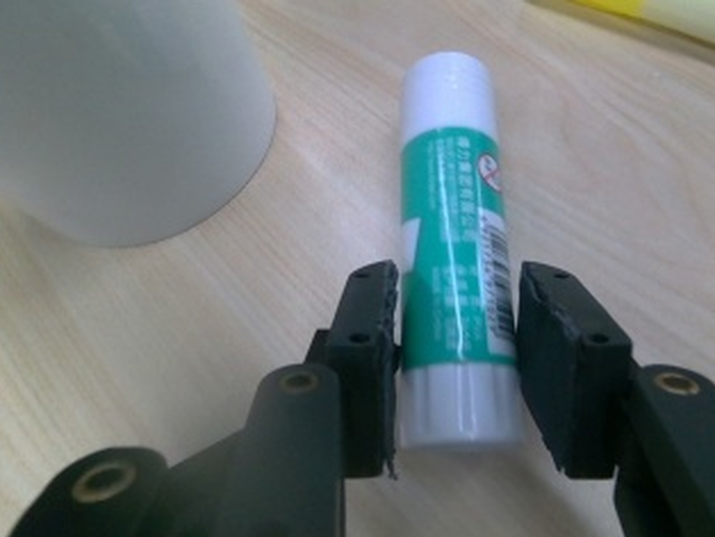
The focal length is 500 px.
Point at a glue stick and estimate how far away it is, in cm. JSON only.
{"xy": [458, 374], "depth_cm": 8.6}
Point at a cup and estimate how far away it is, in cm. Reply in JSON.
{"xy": [103, 112], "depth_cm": 10.3}
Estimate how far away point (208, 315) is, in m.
0.133
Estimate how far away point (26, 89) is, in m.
0.092
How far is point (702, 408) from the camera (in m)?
0.062
